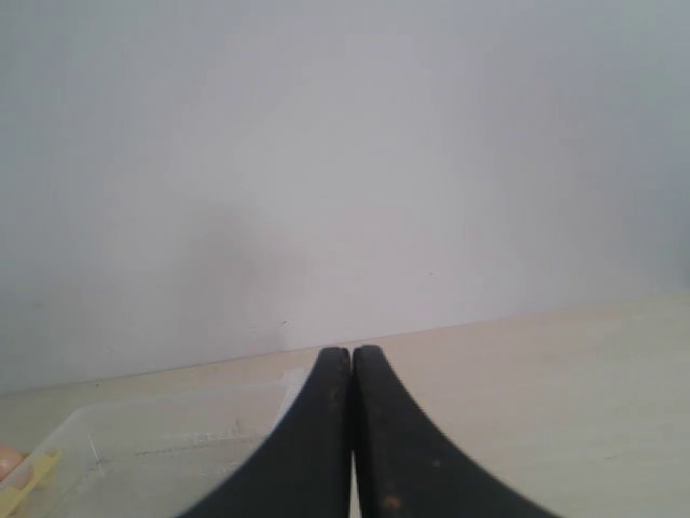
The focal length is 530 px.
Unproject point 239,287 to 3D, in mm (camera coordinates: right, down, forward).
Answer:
(-139, 67, 717)

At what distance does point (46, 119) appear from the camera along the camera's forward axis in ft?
2.149

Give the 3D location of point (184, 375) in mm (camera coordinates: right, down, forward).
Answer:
(-215, 186, 725)

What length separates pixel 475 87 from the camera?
0.640 metres

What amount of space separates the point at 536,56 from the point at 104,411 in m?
0.616

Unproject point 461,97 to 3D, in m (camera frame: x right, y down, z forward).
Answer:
(0.143, -0.170, 0.644)

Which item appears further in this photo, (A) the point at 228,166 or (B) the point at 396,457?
(A) the point at 228,166

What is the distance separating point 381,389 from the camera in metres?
0.095

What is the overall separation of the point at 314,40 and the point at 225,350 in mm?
427

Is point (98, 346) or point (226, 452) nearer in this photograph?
point (226, 452)

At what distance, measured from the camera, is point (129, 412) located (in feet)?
1.779

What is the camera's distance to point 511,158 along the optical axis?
2.179 ft

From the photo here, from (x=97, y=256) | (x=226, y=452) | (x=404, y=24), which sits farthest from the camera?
(x=97, y=256)

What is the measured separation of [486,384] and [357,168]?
11.67 inches

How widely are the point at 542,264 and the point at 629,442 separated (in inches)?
11.18

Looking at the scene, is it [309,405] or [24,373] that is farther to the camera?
[24,373]

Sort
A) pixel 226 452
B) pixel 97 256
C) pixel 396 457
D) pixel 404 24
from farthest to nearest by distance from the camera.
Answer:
pixel 97 256, pixel 404 24, pixel 226 452, pixel 396 457

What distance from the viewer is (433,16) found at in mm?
617

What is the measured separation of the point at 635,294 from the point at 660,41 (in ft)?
1.045

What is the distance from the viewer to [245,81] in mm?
639

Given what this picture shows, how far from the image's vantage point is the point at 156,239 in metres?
0.697

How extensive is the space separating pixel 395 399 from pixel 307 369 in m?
0.611

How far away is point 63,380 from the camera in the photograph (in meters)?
0.760
